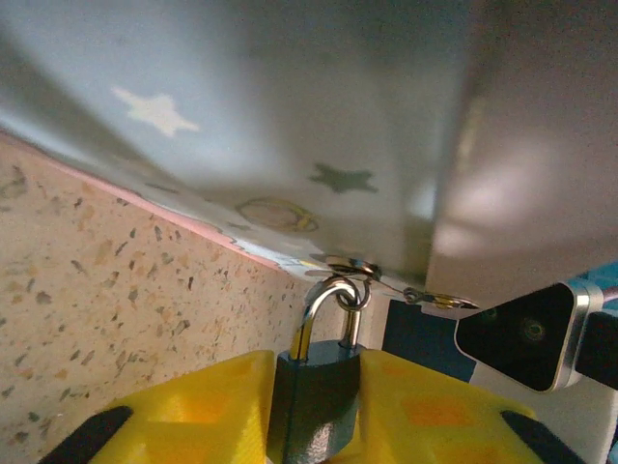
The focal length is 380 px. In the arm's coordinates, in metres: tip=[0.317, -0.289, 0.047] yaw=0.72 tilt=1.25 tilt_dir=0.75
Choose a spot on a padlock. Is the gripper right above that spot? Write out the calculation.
Padlock: at (314, 406)
Spot straight below the gripper: (314, 369)
Offset right in the image ≈ -0.009 m
Offset up in the image ≈ -0.001 m
Image right, in the arm's axes = (cos(yaw), sin(yaw)) = (cos(0.72), sin(0.72)) = (0.752, 0.659)
Image up, in the arm's axes = (-sin(yaw), cos(yaw)) = (-0.659, 0.752)
Move = offset right · image right + offset up · image up = -0.009 · (0.752, 0.659) + (-0.001) · (-0.659, 0.752) = (-0.006, -0.007) m
New position = tip + move = (0.317, -0.289) + (-0.006, -0.007) = (0.311, -0.296) m
Distance to move = √((-0.006)² + (-0.007)²) = 0.009 m
Lined up (within 0.02 m)? 0.009 < 0.02, so yes
